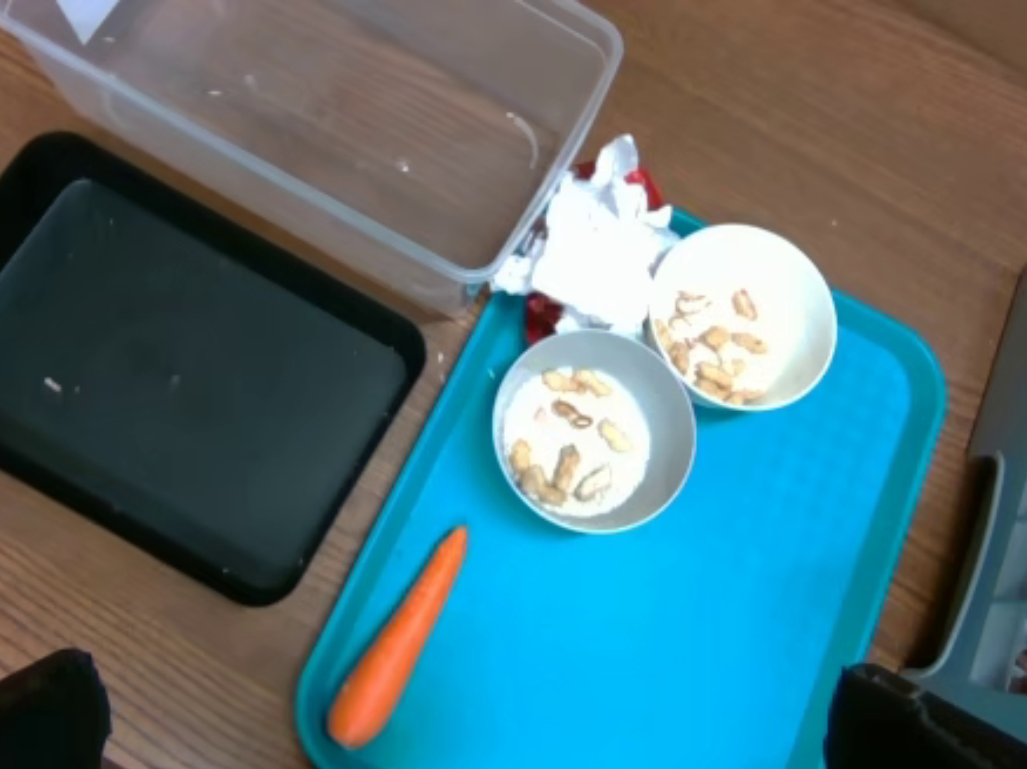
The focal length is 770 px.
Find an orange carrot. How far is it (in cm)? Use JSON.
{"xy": [369, 692], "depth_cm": 41.7}
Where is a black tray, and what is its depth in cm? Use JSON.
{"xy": [116, 343], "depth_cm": 46.5}
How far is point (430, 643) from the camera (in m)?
0.450
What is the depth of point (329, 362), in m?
0.476
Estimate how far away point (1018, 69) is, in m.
0.588
